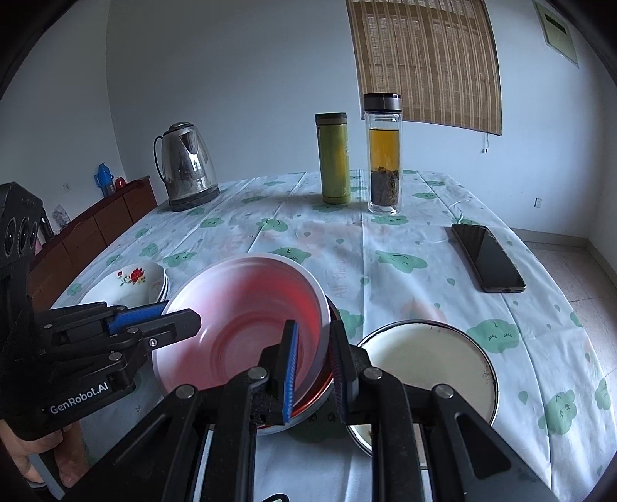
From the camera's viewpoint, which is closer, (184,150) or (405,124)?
(184,150)

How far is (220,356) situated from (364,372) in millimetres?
123

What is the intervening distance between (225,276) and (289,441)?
13.0 centimetres

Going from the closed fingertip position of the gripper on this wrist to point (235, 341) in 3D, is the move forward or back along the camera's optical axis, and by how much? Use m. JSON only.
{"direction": "forward", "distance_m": 0.038}

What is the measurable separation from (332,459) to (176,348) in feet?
0.430

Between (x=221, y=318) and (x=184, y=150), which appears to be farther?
(x=184, y=150)

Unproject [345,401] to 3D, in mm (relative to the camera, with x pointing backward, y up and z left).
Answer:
(-69, -45, -12)

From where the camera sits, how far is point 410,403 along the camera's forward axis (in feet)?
0.218

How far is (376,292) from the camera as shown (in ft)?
0.817

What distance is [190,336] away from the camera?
133 mm

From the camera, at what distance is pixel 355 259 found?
0.990 feet

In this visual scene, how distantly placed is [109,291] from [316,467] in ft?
1.157

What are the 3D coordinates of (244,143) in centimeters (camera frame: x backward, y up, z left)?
(-164.3, 96.5, 52.6)

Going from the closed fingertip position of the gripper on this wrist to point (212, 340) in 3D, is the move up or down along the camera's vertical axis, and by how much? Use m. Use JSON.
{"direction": "down", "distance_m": 0.020}

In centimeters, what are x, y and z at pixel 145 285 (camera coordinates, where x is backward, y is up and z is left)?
(-26.4, -2.7, 22.4)

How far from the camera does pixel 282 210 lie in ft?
1.519

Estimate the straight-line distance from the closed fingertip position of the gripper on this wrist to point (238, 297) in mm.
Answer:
71

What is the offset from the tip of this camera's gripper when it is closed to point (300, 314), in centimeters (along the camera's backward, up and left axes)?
(-2.4, 0.4, 0.8)

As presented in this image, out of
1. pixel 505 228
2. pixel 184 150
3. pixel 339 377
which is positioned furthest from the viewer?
pixel 184 150

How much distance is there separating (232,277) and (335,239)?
208 millimetres

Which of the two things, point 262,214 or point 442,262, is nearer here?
point 442,262

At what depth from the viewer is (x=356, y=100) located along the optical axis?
134.8cm

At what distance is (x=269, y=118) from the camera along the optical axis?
4.930ft

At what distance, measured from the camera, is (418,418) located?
0.208ft

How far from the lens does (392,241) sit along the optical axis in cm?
33.0

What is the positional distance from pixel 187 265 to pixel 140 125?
2404mm

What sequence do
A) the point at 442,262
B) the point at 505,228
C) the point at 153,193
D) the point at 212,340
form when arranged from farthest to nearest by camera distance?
1. the point at 153,193
2. the point at 505,228
3. the point at 442,262
4. the point at 212,340
